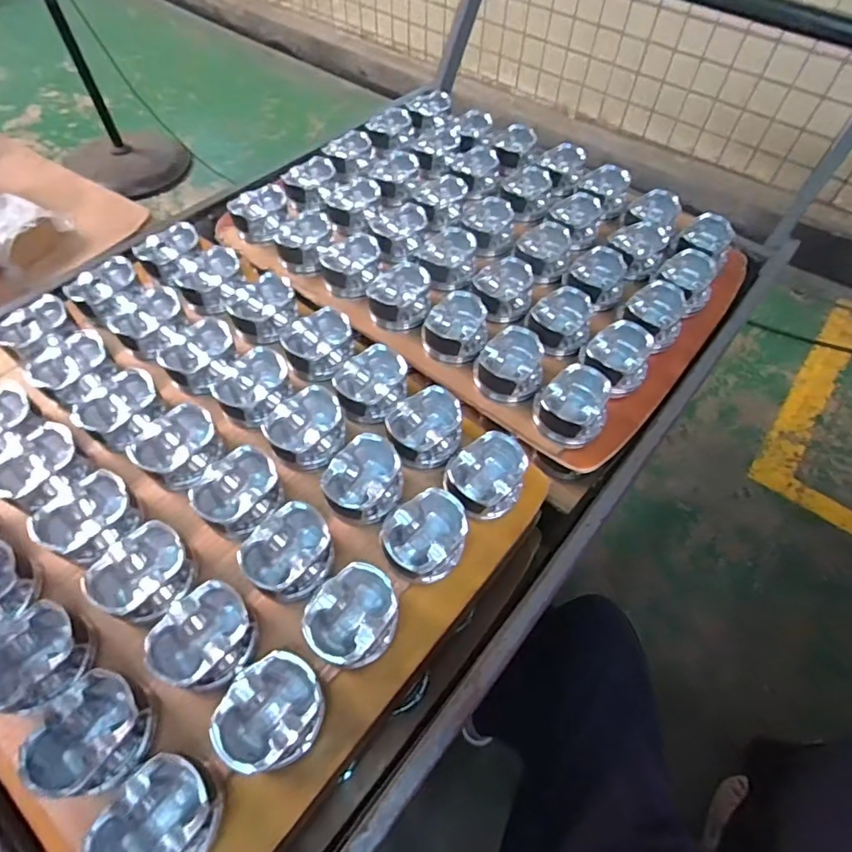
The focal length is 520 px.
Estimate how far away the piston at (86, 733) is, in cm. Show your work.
Opposite edges: (138, 690), (36, 793)
Real size ≈ 11.3 cm
Size in the image = √((138 - 36)² + (793 - 690)²) = 145 px
Depth = focal length · real size / size in the image = 520 · 11.3 / 145 = 40.5 cm
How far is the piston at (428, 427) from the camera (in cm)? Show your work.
Opposite edges: (430, 385), (429, 469)
Real size ≈ 9.2 cm
Size in the image = √((430 - 429)² + (469 - 385)²) = 84 px
Depth = focal length · real size / size in the image = 520 · 9.2 / 84 = 57.0 cm
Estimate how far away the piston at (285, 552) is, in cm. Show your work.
Opposite edges: (324, 519), (256, 588)
Real size ≈ 9.0 cm
Size in the image = √((324 - 256)² + (588 - 519)²) = 97 px
Depth = focal length · real size / size in the image = 520 · 9.0 / 97 = 48.2 cm
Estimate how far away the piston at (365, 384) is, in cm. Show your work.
Opposite edges: (401, 356), (346, 416)
Real size ≈ 9.4 cm
Size in the image = √((401 - 346)² + (416 - 356)²) = 81 px
Depth = focal length · real size / size in the image = 520 · 9.4 / 81 = 60.3 cm
